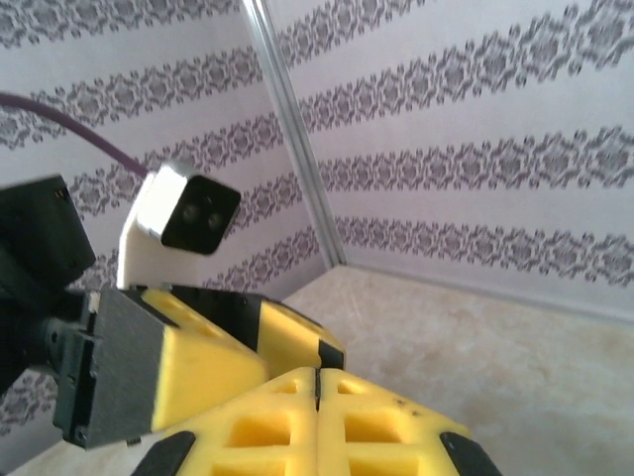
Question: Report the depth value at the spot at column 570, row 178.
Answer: 0.485 m

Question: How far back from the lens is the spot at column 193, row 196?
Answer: 0.199 m

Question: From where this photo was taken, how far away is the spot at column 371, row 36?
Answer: 0.620 m

